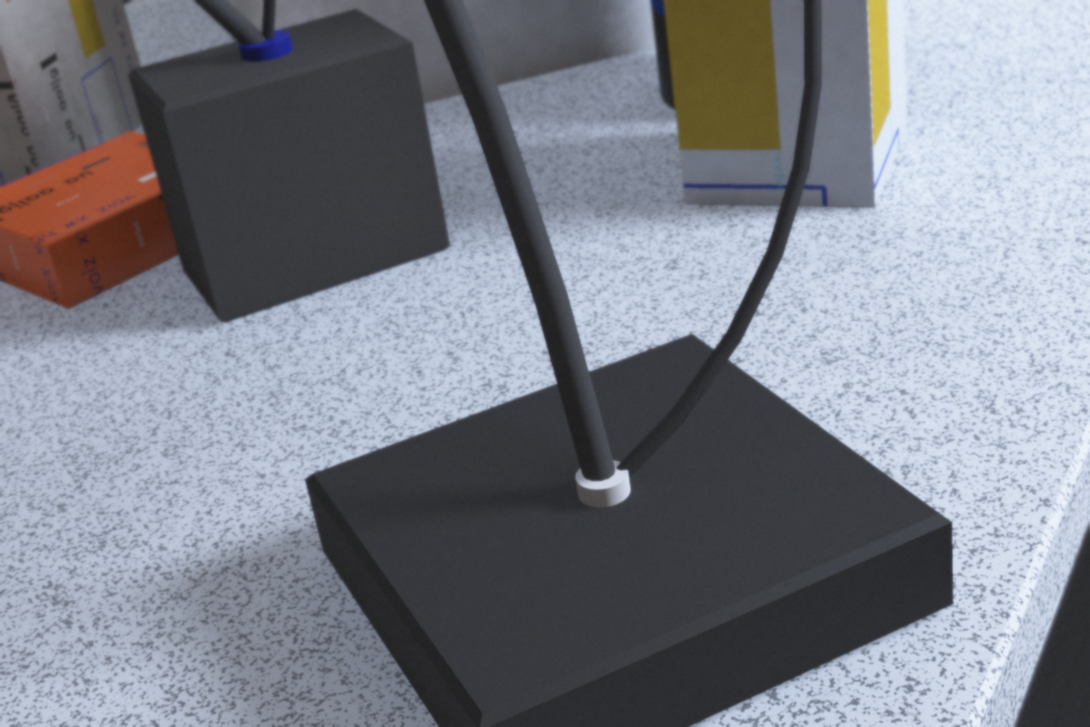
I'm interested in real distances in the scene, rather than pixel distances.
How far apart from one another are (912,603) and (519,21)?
417 millimetres

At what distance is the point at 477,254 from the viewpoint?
553 millimetres

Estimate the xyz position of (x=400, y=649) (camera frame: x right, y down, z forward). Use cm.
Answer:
(-3.2, 6.4, 35.0)

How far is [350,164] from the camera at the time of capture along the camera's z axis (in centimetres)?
52.8

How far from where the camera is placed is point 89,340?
0.536m

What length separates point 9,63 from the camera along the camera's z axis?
2.070ft

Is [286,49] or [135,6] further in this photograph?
[135,6]

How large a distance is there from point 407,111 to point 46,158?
0.673ft

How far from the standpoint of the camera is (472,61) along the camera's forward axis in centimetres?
33.4

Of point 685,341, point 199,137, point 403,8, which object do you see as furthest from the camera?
point 403,8

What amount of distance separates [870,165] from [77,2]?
355mm

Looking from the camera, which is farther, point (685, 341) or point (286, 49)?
point (286, 49)

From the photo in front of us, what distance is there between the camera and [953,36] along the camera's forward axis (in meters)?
0.679

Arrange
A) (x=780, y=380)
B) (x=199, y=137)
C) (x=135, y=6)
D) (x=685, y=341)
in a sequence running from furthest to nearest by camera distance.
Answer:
(x=135, y=6)
(x=199, y=137)
(x=780, y=380)
(x=685, y=341)

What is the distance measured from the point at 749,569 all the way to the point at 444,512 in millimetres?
76

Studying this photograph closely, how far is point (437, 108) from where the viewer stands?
69.1 centimetres

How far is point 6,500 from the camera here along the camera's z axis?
451mm

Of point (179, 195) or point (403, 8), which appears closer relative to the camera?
point (179, 195)

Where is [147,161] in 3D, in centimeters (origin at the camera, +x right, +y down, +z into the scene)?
(-15.3, -7.8, 60.5)

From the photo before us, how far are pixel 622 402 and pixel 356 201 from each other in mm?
172

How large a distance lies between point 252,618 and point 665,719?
0.115 meters

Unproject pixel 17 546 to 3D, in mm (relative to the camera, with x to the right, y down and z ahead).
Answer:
(-144, 50, 429)

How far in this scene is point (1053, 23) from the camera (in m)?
0.676
